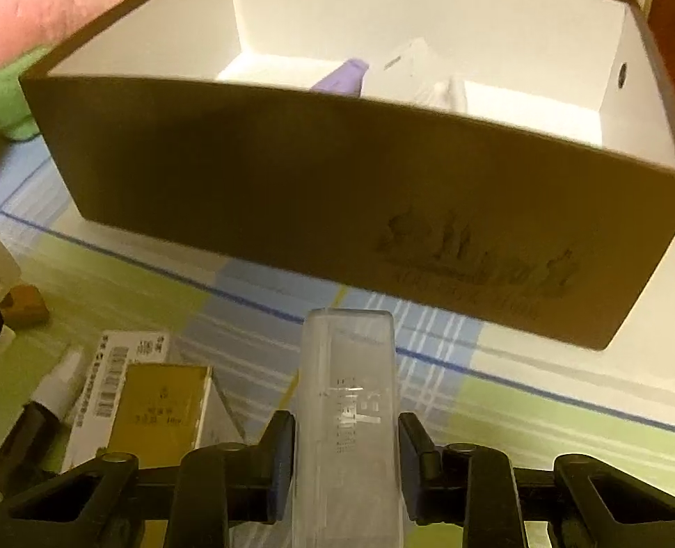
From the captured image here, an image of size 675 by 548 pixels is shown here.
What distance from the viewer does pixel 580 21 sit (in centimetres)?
33.5

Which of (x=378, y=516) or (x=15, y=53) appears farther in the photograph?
(x=15, y=53)

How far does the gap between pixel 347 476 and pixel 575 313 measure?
164 millimetres

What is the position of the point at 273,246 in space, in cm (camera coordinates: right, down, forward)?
(-3.4, -1.5, 28.0)

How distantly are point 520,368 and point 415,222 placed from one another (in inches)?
3.64

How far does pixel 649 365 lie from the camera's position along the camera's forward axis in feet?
0.790

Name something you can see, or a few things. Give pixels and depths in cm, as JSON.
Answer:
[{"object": "brown box", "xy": [346, 209], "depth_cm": 23.7}]

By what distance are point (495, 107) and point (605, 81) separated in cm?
9.8

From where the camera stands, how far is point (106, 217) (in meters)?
0.322

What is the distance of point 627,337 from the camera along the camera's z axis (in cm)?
25.3

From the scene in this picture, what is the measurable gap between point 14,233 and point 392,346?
1.061 feet

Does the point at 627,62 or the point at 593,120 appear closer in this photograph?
the point at 627,62

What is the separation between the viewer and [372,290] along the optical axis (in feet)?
0.918

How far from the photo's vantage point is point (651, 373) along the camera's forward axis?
0.781 ft

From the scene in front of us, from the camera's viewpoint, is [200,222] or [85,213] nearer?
[200,222]

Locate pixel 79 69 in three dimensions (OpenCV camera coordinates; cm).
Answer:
(-16.6, -13.4, 28.9)

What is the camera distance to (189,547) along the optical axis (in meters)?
0.061

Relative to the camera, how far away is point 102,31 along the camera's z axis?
0.977ft
